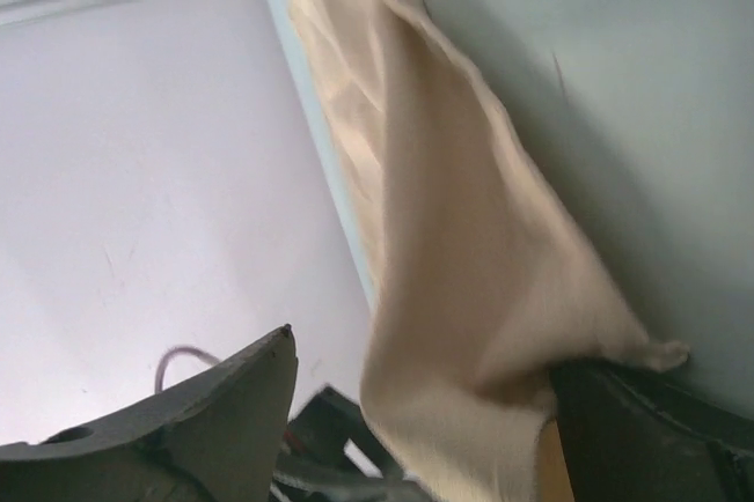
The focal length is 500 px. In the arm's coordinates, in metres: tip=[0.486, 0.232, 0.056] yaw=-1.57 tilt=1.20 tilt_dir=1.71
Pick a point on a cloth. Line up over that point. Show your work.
Cloth: pixel (499, 301)
Where the gripper would land: (421, 334)
Gap right in the image ≈ 0.006 m
Gap up in the image ≈ 0.016 m
Image right, in the arm's axes = (cos(yaw), sin(yaw)) = (cos(-1.57), sin(-1.57)) = (0.001, -1.000)
Image up, in the arm's axes = (-sin(yaw), cos(yaw)) = (1.000, 0.001)
Move = gap right × image right + gap up × image up = 0.006 × (0.001, -1.000) + 0.016 × (1.000, 0.001) = (0.016, -0.006) m
New position = tip + move = (0.486, 0.232) + (0.016, -0.006) = (0.502, 0.226) m
Length of the move = √(0.016² + (-0.006)²) = 0.017 m
Lined up to begin with (within 0.02 m)? 0.017 < 0.02, so yes
